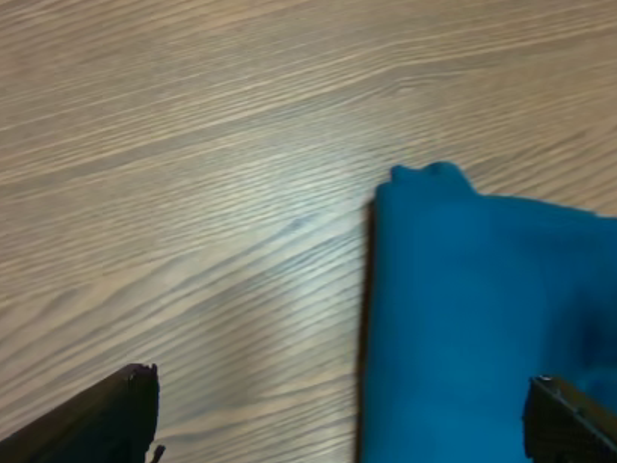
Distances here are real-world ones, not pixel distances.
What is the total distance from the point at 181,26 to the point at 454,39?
0.783 feet

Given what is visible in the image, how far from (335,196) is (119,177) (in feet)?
0.560

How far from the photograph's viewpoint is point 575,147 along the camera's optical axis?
42.3 cm

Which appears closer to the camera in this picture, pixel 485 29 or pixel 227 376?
pixel 227 376

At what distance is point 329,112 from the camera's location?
41.3 centimetres

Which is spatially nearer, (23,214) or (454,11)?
(23,214)

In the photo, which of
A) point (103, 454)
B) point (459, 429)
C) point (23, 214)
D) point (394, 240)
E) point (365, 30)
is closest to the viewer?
point (103, 454)

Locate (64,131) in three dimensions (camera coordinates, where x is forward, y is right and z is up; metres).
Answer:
(0.396, -0.191, 0.079)

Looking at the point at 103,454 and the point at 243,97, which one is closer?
the point at 103,454

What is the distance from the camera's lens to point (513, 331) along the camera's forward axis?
33.6 cm

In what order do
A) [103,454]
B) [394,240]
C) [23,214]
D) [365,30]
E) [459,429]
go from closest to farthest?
[103,454]
[459,429]
[394,240]
[23,214]
[365,30]

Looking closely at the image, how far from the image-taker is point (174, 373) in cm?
37.8

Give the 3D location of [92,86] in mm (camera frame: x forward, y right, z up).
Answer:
(403, -172, 117)

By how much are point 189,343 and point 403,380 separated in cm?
16.4

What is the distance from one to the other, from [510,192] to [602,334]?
0.135 metres

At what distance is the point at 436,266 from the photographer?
1.112ft

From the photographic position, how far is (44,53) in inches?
15.91

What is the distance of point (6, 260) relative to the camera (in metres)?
0.381

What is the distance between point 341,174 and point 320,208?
0.034m

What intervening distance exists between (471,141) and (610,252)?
144 millimetres

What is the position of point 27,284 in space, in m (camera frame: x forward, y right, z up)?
(0.380, -0.207, -0.039)

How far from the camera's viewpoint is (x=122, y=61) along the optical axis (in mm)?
407

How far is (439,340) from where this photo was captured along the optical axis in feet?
1.073
